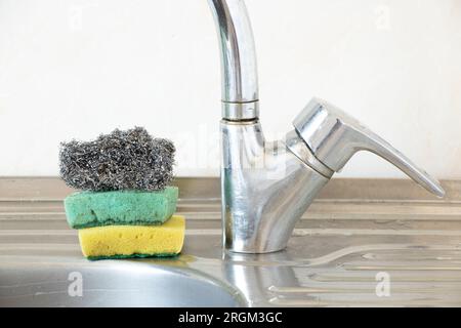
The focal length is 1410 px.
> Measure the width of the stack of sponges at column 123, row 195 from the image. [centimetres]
Just about 10.1 cm.
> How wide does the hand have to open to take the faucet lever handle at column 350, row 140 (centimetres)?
Around 4.2 cm across.
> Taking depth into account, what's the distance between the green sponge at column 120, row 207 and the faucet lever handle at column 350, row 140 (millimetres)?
Around 188 mm.
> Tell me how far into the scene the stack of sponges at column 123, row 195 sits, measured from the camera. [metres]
Approximately 1.105 m.
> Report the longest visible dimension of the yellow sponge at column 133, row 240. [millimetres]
That's around 82 mm.
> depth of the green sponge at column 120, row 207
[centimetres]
Around 110.5 cm.
